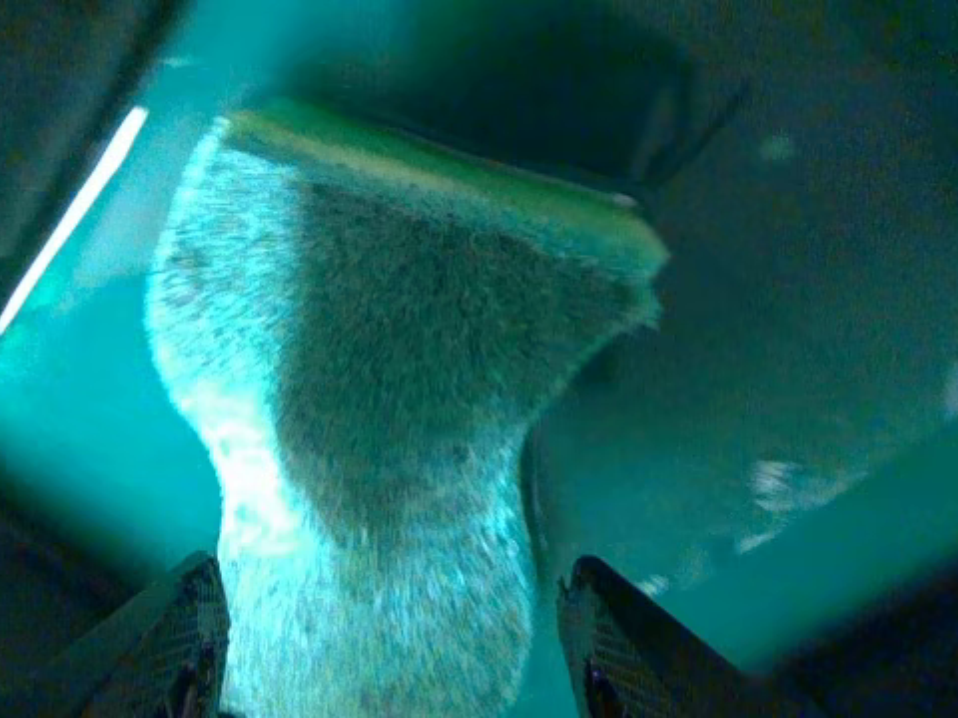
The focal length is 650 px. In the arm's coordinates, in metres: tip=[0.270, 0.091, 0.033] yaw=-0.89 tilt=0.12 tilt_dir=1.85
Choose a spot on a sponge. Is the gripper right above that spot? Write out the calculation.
Sponge: at (390, 359)
Spot straight below the gripper: (400, 516)
Offset right in the image ≈ -0.002 m
Offset up in the image ≈ 0.028 m
Image right, in the arm's axes = (cos(yaw), sin(yaw)) = (cos(-0.89), sin(-0.89)) = (0.629, -0.777)
Image up, in the arm's axes = (-sin(yaw), cos(yaw)) = (0.777, 0.629)
Move = offset right * image right + offset up * image up = -0.002 * (0.629, -0.777) + 0.028 * (0.777, 0.629) = (0.020, 0.019) m
Target = tip + move = (0.270, 0.091) + (0.020, 0.019) = (0.290, 0.110) m
Distance to move = sqrt(0.020^2 + 0.019^2) = 0.028 m
Lined up (within 0.02 m)? 0.028 >= 0.02, so no
